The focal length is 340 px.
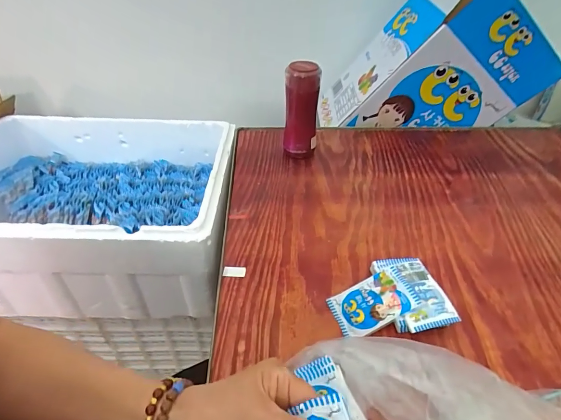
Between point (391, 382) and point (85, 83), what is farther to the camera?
point (85, 83)

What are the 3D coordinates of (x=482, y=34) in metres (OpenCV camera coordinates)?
(0.415, -0.361, 0.695)

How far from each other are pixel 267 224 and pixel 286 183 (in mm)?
121

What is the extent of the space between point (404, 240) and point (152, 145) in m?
0.650

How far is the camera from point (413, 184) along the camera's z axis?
0.676 meters

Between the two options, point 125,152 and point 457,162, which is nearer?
point 457,162

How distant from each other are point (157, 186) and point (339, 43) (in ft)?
1.712

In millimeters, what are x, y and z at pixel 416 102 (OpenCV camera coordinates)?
(325, -258, 809)

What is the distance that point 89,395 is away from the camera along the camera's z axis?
277 millimetres

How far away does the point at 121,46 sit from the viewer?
821 millimetres

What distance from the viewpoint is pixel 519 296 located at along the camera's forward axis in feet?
1.558

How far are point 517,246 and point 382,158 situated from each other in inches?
11.97

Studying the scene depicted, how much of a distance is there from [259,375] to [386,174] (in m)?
0.528

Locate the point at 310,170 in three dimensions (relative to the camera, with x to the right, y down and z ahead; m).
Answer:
(0.061, -0.081, 0.703)

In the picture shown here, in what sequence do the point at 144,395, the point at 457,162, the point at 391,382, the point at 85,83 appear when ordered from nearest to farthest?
the point at 144,395, the point at 391,382, the point at 457,162, the point at 85,83

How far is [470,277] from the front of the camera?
500 mm

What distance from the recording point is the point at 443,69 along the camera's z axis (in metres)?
0.750

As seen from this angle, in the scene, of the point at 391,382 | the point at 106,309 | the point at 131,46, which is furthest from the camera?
the point at 131,46

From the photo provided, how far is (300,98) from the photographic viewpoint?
664mm

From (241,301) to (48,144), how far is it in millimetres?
725

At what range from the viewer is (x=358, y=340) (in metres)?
0.387

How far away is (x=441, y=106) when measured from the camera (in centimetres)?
81.6

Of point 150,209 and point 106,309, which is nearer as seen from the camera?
point 106,309
